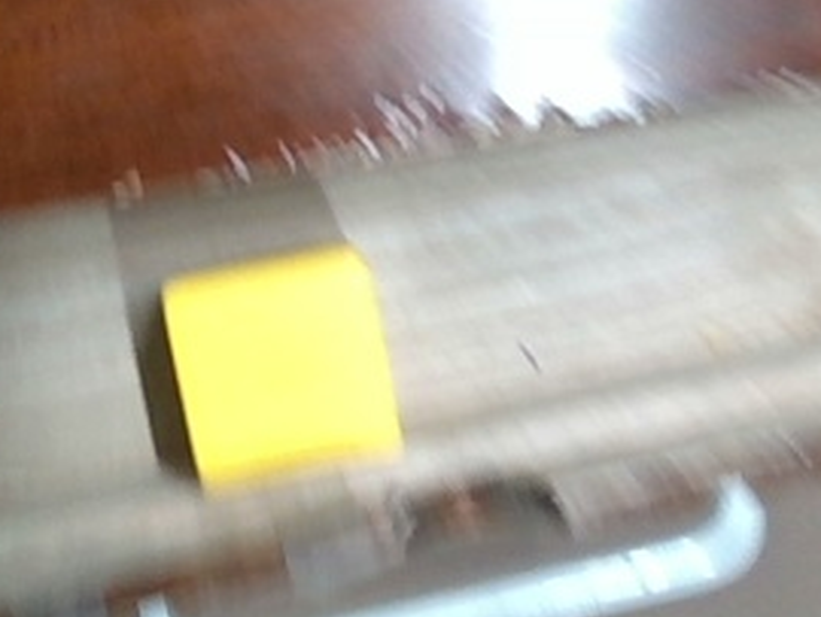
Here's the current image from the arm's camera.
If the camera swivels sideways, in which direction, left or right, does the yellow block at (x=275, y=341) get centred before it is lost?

left

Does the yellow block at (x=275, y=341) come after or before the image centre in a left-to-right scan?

before

